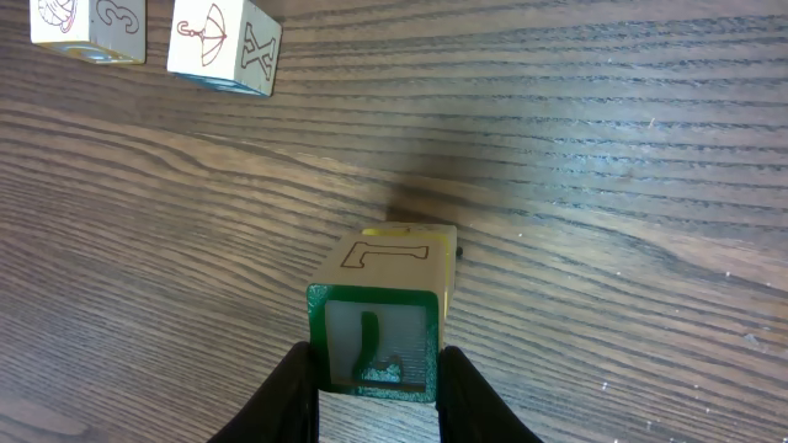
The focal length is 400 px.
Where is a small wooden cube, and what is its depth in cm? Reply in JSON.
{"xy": [382, 284], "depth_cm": 8.8}
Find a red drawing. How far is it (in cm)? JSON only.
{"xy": [259, 53], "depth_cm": 15.7}
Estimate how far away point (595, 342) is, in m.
0.150
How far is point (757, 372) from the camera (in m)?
0.138
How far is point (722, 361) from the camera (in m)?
0.141
